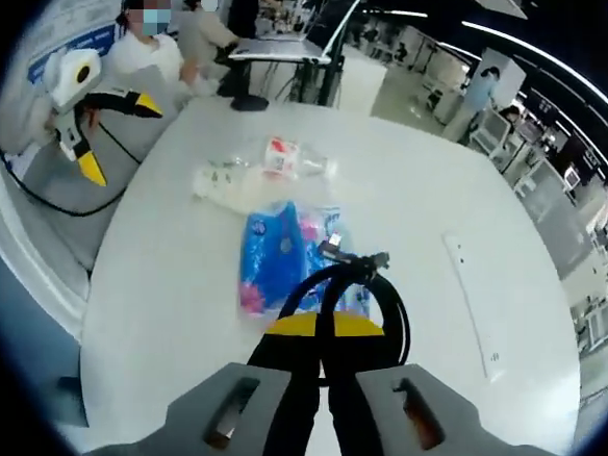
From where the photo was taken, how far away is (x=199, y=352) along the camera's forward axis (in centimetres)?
18.9

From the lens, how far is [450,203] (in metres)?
0.42

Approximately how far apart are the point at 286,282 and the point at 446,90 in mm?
4634

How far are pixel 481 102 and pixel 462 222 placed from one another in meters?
3.31

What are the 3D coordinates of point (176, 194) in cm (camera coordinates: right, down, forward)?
(-20.2, -5.0, 30.3)

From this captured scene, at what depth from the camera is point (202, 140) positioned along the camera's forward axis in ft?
1.29

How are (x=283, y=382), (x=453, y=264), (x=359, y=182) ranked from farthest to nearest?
1. (x=359, y=182)
2. (x=453, y=264)
3. (x=283, y=382)

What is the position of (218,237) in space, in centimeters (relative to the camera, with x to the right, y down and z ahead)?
(-11.4, 1.4, 27.6)

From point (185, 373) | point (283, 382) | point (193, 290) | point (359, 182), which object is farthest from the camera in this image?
point (359, 182)

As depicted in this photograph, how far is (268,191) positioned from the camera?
341mm

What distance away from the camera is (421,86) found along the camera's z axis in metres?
3.49

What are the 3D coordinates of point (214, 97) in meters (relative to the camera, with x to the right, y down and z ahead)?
(-0.271, -0.378, 0.529)

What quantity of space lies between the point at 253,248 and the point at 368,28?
5.42 m

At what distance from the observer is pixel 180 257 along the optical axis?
0.25 metres

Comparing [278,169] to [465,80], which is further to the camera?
[465,80]

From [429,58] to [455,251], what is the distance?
5.26m

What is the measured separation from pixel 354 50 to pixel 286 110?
2426mm

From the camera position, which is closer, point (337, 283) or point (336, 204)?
point (337, 283)

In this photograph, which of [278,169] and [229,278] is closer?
[229,278]

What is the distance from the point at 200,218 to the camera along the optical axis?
28.8 centimetres

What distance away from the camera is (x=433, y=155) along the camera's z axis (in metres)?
0.55

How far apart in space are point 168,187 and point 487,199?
0.79 m

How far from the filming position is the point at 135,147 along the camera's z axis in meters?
0.32
